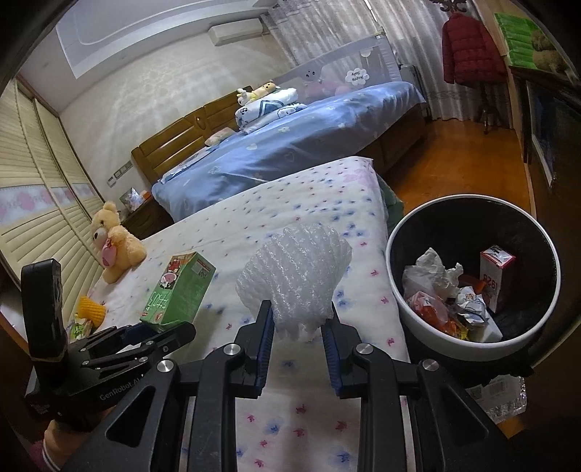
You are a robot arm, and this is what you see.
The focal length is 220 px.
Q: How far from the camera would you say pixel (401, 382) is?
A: 0.061 m
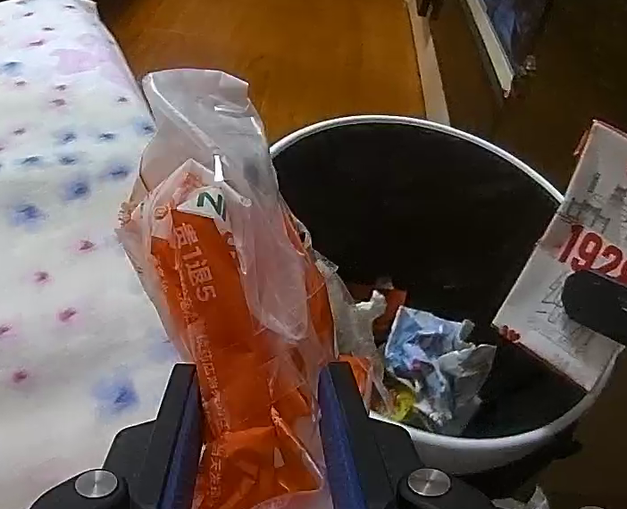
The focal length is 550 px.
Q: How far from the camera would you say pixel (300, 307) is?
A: 0.122 m
